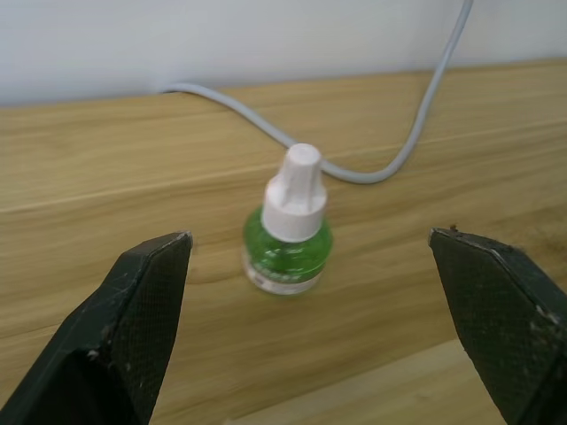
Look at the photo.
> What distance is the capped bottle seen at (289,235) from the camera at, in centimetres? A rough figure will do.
About 15 cm.
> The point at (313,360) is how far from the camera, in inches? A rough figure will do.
About 6 in.
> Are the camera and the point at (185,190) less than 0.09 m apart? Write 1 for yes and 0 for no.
0
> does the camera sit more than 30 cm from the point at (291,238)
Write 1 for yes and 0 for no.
0
